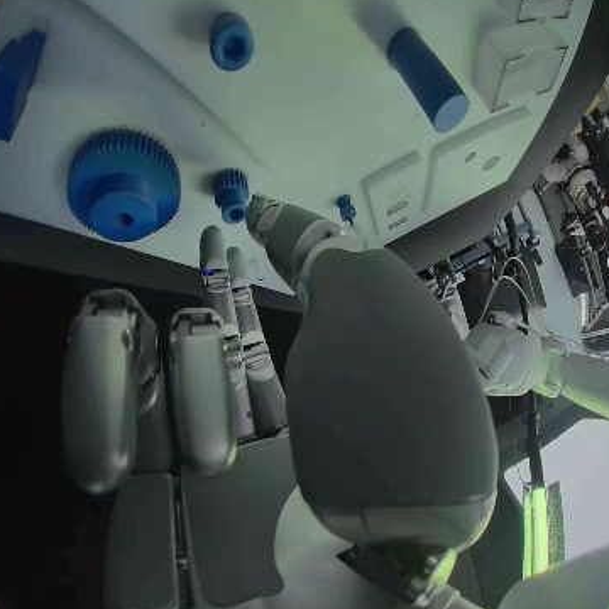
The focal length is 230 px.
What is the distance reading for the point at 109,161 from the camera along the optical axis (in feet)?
0.232

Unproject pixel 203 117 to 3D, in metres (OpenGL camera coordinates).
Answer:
(-0.047, 0.071, -0.087)

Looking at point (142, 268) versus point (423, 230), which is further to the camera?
point (423, 230)

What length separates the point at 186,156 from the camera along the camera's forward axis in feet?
0.333

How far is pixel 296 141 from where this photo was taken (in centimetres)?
11.0

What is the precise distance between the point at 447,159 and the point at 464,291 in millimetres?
1436

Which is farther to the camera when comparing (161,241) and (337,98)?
(161,241)

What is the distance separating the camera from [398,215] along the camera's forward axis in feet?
0.764

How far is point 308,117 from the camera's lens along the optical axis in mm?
98

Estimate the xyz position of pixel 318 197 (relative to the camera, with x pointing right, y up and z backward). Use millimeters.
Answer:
(12, 70, -177)

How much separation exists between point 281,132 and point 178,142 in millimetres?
53

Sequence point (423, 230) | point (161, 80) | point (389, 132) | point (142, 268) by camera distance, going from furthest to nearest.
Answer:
point (423, 230) → point (142, 268) → point (389, 132) → point (161, 80)

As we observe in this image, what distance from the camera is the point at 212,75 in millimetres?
63

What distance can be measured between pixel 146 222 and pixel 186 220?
45 millimetres

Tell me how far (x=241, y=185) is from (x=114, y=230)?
0.244 ft

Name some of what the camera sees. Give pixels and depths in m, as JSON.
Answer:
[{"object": "small gear", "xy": [234, 190], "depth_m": 0.119}, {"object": "big gear", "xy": [122, 185], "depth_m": 0.079}]

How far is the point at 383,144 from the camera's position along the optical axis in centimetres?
14.2

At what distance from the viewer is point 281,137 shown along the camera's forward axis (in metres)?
0.104
